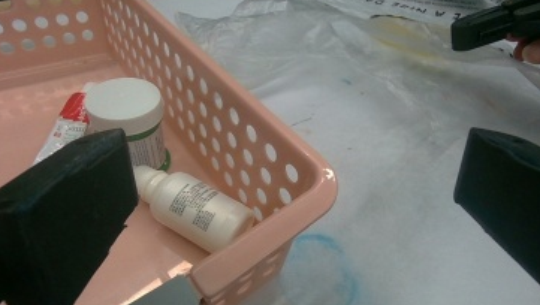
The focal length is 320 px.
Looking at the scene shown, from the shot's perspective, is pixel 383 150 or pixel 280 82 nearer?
pixel 383 150

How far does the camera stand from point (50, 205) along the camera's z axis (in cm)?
5.7

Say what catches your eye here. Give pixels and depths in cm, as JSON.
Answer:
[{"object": "small white dropper bottle", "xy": [195, 208], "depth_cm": 16.7}, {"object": "red-and-white tube", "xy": [65, 127], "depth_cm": 21.4}, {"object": "white-capped jar", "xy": [129, 118], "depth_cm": 17.4}, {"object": "pink basket", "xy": [262, 141], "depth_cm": 15.1}]

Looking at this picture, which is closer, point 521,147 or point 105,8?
point 521,147

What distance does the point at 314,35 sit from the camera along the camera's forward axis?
378mm

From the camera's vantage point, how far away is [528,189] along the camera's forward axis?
6.2 centimetres

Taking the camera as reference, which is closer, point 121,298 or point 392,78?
point 121,298

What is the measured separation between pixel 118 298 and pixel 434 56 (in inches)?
15.49

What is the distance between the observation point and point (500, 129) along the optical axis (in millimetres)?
299

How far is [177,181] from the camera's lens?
17.7 cm

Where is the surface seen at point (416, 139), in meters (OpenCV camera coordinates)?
(0.126, -0.011, 0.274)

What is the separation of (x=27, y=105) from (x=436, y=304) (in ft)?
1.022

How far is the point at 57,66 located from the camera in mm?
287

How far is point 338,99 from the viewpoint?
0.990 ft

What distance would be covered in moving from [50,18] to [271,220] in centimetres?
27.5

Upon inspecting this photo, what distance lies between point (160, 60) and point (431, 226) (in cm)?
21.0

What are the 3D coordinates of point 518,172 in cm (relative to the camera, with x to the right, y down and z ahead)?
(5.1, 0.4, 6.4)

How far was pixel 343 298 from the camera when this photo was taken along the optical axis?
17.2 centimetres
